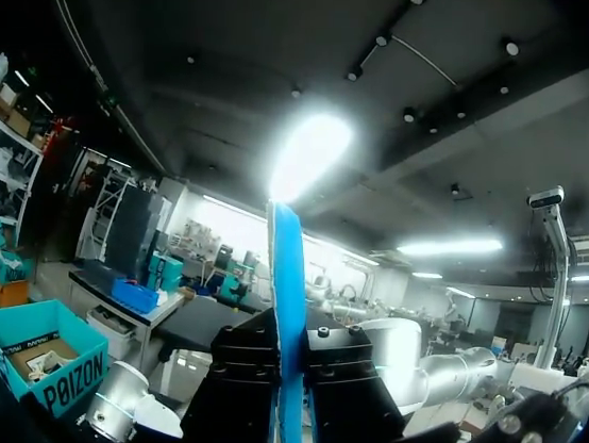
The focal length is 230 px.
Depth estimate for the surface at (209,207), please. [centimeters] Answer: 452.7 cm or so.
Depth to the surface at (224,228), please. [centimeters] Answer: Close to 452.7 cm.
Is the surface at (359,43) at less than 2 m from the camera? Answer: yep
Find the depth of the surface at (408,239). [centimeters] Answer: I'd estimate 372.7 cm.
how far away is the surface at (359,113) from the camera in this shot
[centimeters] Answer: The camera is 179.1 cm from the surface at (359,113).
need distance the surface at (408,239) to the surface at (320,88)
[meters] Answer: 3.125 m or so.
